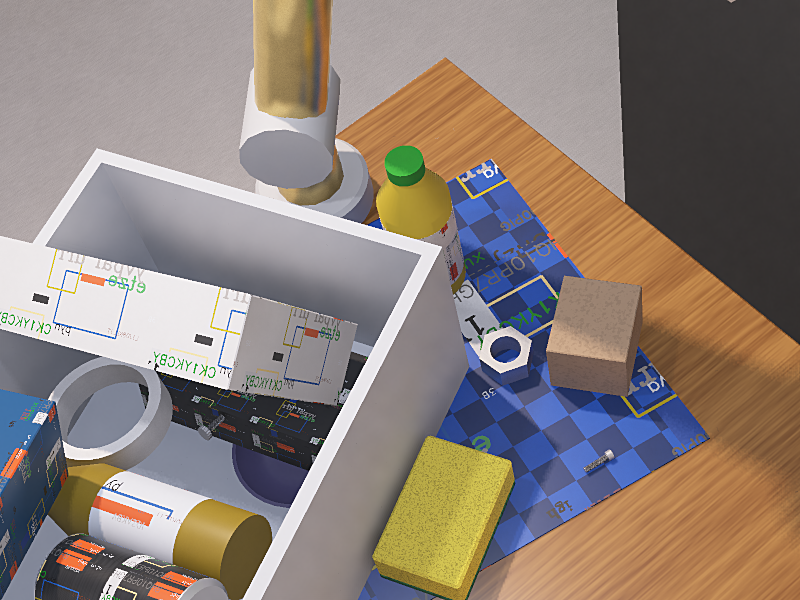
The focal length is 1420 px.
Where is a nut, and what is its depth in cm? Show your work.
Pixel: (503, 343)
Edge pixels: (481, 364), (532, 347)
Span in the image = √((532 − 481)² + (364 − 347)²) = 54 px
True span ≈ 4.3 cm
Depth = focal length × true span ÷ span in the image = 1420 × 4.3 ÷ 54 = 113.1 cm
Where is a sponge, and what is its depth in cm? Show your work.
Pixel: (445, 519)
Edge pixels: (415, 589), (472, 449)
Span in the image = √((472 − 415)² + (589 − 449)²) = 151 px
True span ≈ 11.2 cm
Depth = focal length × true span ÷ span in the image = 1420 × 11.2 ÷ 151 = 105.3 cm
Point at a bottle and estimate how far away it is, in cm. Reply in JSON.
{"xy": [420, 207], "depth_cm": 109.9}
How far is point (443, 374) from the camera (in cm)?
110.0
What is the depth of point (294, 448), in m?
1.068
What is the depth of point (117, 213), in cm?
115.3
